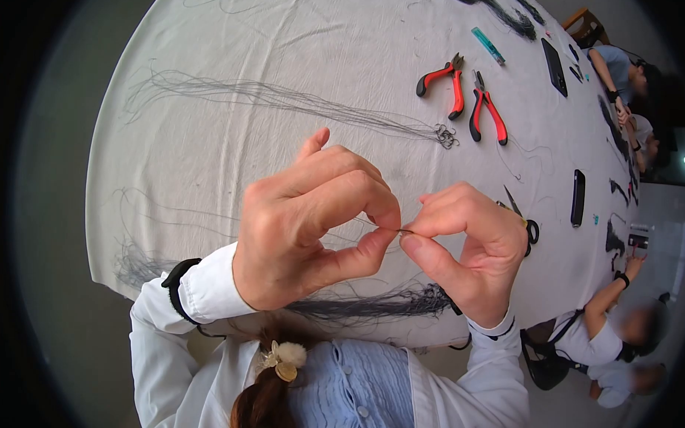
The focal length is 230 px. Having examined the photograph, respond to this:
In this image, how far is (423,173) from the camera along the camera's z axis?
0.867 ft

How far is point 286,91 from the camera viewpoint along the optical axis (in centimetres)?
23.3

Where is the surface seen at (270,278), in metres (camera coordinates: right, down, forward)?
(-0.037, 0.032, 0.108)

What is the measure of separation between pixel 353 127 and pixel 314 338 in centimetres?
26.8

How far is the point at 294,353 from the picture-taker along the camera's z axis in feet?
0.57

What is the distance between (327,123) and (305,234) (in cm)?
18.7

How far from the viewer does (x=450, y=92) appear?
0.846 ft

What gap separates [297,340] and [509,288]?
0.826 ft

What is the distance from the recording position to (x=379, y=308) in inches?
10.66

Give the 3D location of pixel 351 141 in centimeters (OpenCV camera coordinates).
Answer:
(0.9, -8.2, 24.9)

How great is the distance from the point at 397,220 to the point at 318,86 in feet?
0.67

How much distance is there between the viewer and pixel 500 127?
0.27m

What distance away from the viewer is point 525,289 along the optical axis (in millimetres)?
315

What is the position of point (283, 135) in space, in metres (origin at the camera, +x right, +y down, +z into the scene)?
(-0.067, -0.088, 0.240)

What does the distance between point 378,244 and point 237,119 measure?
0.719ft

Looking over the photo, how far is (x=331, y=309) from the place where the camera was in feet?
0.86

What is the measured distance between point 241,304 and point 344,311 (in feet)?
0.55

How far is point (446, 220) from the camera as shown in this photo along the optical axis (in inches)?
4.41
